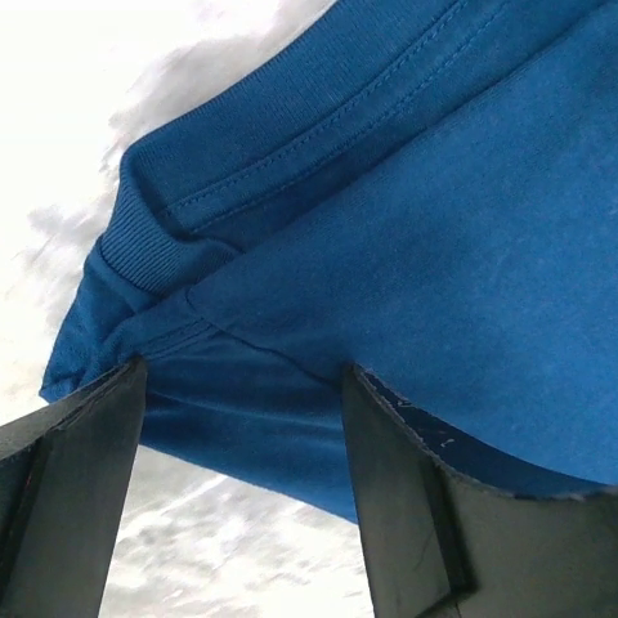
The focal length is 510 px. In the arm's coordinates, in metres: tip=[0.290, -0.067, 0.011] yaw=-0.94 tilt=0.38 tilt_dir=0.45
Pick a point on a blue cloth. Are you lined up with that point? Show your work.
Blue cloth: pixel (426, 200)
Going straight down, the gripper lands at: (240, 368)
Offset right in the picture ~ 0.049 m
Offset up in the picture ~ 0.051 m
Picture right, in the arm's axes = (cos(yaw), sin(yaw)) = (cos(-0.94), sin(-0.94)) = (0.590, -0.808)
Picture up, in the arm's axes = (-sin(yaw), cos(yaw)) = (0.808, 0.590)
Move = offset right * picture right + offset up * picture up = 0.049 * (0.590, -0.808) + 0.051 * (0.808, 0.590) = (0.070, -0.010) m
Target = tip + move = (0.290, -0.067) + (0.070, -0.010) = (0.360, -0.077) m
Distance to move = sqrt(0.070**2 + (-0.010)**2) = 0.071 m
Lined up (within 0.02 m)? 0.071 >= 0.02, so no
